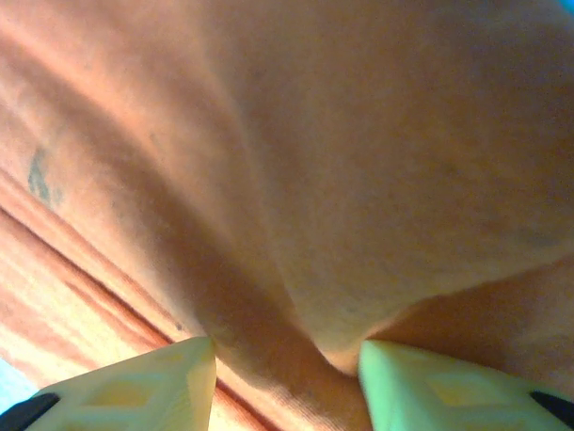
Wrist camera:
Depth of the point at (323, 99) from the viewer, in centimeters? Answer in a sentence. Its depth is about 7.3 centimeters.
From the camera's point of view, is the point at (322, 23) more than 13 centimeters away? No.
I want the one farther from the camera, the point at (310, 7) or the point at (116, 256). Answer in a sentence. My answer is the point at (116, 256).
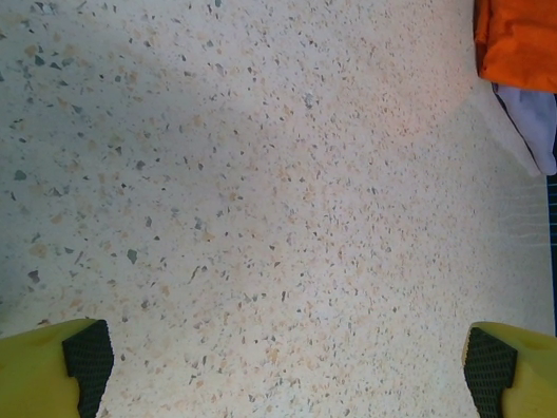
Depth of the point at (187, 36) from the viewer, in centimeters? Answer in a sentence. Its depth is about 14.7 centimeters.
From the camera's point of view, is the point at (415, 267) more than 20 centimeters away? Yes.
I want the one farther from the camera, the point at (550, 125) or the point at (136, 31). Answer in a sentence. My answer is the point at (550, 125).
